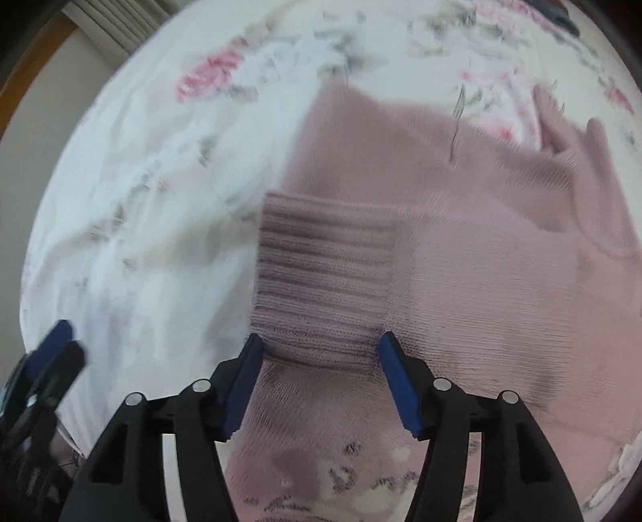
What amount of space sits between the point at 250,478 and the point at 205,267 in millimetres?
143

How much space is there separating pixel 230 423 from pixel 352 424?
0.076 meters

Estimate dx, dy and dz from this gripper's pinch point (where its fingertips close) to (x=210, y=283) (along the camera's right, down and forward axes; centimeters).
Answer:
(-7.4, -3.0, 2.3)

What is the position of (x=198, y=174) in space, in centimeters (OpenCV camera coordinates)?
(-9.3, -7.6, 16.0)

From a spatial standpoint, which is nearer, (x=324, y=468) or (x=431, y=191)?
(x=324, y=468)

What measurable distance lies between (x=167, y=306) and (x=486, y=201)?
0.773 feet

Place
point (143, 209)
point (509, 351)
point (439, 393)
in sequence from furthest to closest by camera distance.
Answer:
point (143, 209)
point (509, 351)
point (439, 393)

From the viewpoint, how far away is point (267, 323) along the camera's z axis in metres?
0.123

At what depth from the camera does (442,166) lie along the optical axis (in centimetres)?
13.5

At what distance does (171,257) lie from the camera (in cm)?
15.9

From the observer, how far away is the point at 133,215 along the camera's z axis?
0.172m

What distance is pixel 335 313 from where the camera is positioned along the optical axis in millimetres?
122

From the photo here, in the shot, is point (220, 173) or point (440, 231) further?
point (220, 173)

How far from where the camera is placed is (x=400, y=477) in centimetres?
10.2

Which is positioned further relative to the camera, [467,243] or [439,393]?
[467,243]

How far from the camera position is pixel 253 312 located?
0.404ft

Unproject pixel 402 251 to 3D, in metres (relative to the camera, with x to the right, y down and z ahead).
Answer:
(0.045, -0.012, 0.128)

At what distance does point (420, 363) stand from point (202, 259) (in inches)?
5.71

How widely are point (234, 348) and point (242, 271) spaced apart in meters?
0.050

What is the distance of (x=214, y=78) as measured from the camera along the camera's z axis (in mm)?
190

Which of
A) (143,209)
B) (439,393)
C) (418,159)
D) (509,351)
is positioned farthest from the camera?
(143,209)

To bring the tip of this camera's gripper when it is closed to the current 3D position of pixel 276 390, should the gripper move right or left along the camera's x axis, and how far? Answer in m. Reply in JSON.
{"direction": "left", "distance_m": 0.025}

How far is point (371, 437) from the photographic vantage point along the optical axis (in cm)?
11.1

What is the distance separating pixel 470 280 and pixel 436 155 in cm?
8.3

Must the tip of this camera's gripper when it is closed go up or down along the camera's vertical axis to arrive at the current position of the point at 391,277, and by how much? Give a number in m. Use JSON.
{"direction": "up", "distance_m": 0.034}

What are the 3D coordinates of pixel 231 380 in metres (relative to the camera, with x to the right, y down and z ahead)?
(-0.031, 0.038, 0.076)

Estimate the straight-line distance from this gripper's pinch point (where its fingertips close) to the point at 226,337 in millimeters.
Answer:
65
